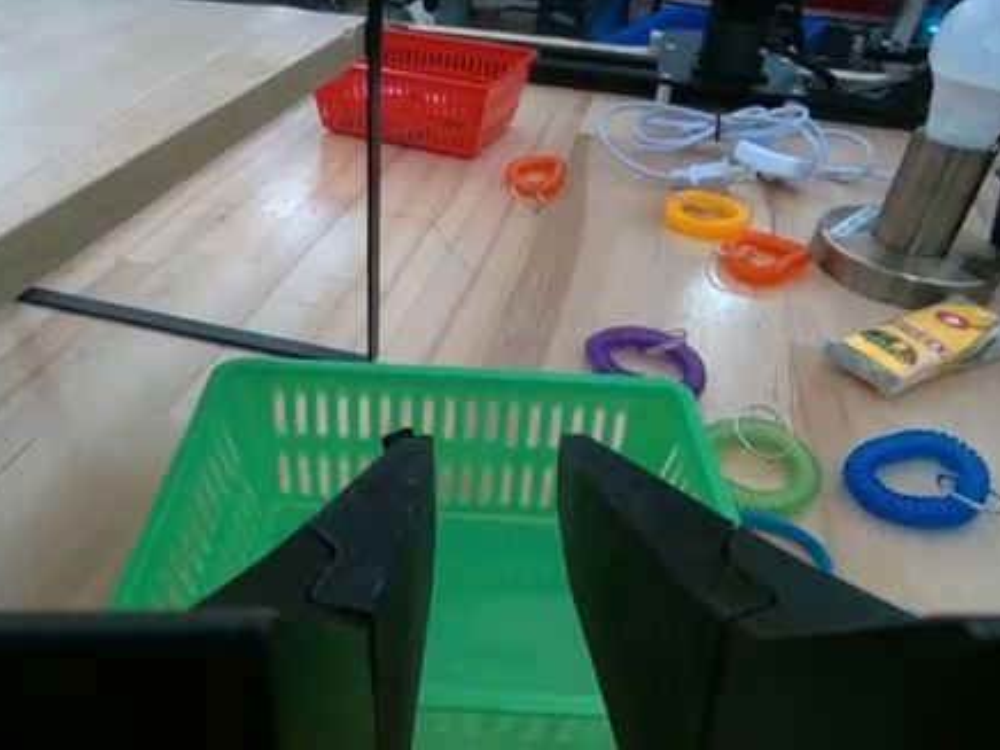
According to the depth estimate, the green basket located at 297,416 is 249 mm from the camera.
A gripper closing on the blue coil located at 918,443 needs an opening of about 55 mm.
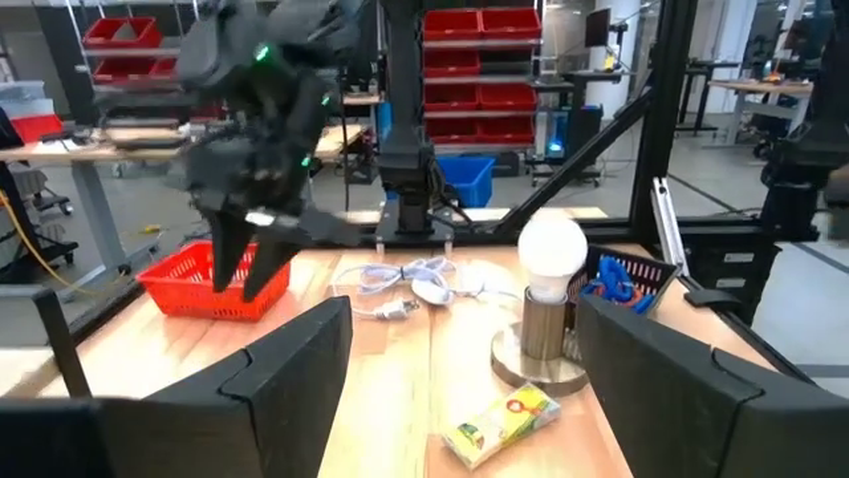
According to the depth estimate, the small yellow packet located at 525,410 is 345 mm from the camera.
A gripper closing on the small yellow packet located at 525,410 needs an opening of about 32 mm.
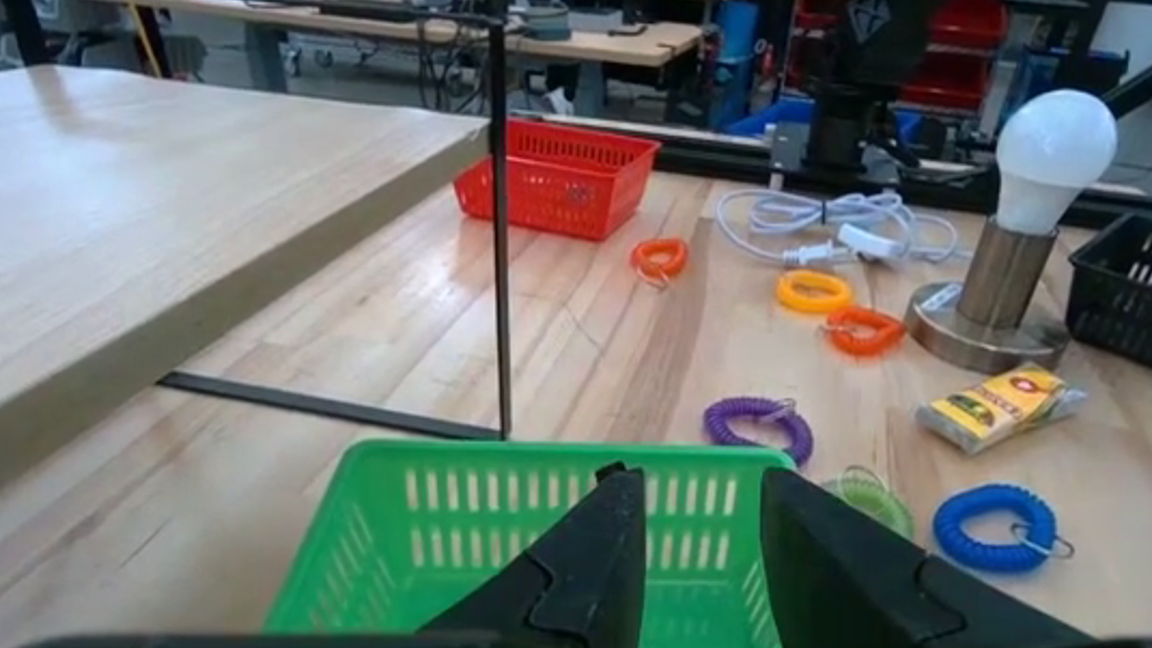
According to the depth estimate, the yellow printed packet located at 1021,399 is 365 mm from the camera.
